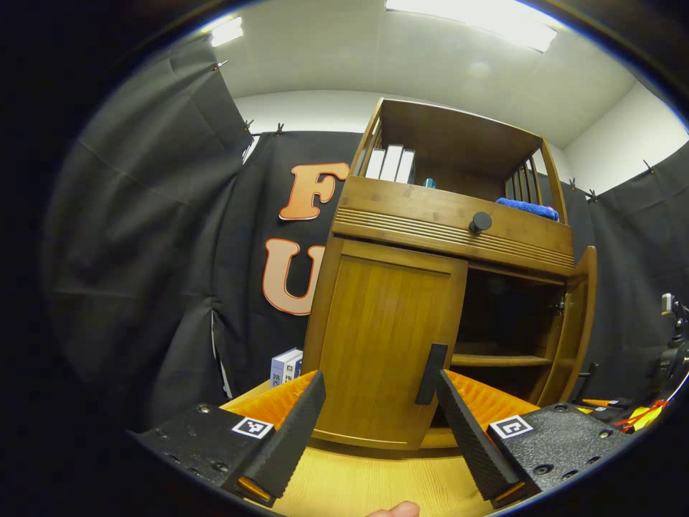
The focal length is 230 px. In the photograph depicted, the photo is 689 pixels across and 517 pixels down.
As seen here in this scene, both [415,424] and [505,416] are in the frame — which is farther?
[415,424]

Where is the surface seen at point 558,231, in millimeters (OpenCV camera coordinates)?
(459, -73, 336)

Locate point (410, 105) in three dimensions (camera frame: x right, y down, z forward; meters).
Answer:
(0.185, -0.564, 0.561)

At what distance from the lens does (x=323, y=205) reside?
84.9 cm

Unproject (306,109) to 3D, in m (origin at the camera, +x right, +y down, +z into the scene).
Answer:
(-0.304, -1.118, 1.220)

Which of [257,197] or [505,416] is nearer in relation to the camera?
[505,416]

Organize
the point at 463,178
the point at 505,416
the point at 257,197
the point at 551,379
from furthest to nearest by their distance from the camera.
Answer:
the point at 257,197 > the point at 463,178 > the point at 551,379 > the point at 505,416

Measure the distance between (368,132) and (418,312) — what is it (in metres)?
0.52

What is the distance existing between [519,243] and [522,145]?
500mm

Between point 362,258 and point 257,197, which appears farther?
point 257,197

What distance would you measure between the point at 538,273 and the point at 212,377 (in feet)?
4.01

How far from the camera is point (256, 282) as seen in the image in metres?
0.91

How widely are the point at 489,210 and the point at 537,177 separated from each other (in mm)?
371

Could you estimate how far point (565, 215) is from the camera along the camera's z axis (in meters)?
0.35

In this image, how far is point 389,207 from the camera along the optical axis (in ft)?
1.39

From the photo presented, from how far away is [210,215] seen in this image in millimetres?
847

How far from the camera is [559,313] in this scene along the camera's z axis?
1.033 feet

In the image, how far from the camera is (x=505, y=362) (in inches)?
12.99

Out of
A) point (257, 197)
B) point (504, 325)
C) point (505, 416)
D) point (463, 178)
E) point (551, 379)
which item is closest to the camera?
point (505, 416)

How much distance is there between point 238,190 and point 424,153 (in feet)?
2.68

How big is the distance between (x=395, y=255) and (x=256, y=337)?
795 millimetres

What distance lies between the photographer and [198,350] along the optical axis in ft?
2.45

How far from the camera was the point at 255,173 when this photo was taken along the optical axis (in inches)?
37.93
